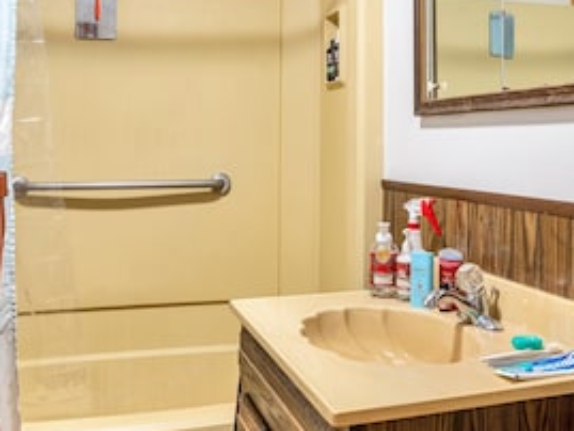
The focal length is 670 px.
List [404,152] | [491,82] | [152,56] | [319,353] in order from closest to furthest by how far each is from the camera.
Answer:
1. [319,353]
2. [491,82]
3. [404,152]
4. [152,56]

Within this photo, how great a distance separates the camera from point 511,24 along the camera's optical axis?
146cm

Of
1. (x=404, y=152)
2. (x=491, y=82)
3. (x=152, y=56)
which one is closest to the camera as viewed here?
(x=491, y=82)

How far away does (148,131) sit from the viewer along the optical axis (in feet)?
8.55

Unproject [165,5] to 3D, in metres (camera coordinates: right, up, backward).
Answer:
(-0.46, 0.81, -2.57)

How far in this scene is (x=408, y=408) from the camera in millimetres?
1040

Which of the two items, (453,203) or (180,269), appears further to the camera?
(180,269)

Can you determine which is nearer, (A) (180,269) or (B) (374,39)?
(B) (374,39)

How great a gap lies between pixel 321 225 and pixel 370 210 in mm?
526

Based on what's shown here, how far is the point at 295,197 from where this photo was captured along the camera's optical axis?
2.71 metres

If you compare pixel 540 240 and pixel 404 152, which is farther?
pixel 404 152

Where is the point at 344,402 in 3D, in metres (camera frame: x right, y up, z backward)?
(0.09, -0.28, -1.04)

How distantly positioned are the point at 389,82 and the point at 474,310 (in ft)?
2.76

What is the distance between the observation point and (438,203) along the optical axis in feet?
5.77

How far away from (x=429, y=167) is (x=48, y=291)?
1.19 metres

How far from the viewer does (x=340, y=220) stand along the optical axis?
231 centimetres

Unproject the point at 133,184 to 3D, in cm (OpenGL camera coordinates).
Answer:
(-58, 12, -256)

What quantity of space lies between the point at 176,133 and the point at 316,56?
2.04 ft

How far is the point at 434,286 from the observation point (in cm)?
162

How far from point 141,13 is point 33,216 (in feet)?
3.07

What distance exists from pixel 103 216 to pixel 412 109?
4.26 ft

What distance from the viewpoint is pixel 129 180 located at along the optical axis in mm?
2593

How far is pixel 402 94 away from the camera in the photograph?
1.96 metres
